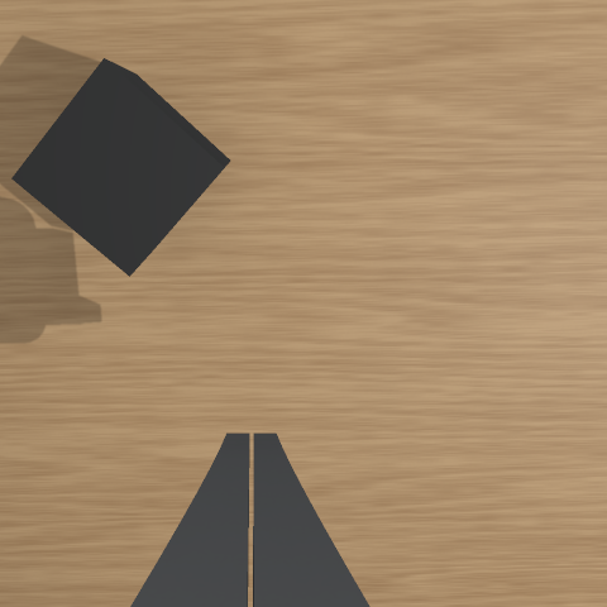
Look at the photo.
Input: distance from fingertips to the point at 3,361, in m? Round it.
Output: approximately 0.10 metres
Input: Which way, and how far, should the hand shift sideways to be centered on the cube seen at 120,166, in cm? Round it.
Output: 3 centimetres to the left
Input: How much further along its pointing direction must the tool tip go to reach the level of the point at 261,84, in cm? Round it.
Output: approximately 6 centimetres
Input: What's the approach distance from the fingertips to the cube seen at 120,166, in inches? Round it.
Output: approximately 1 inch
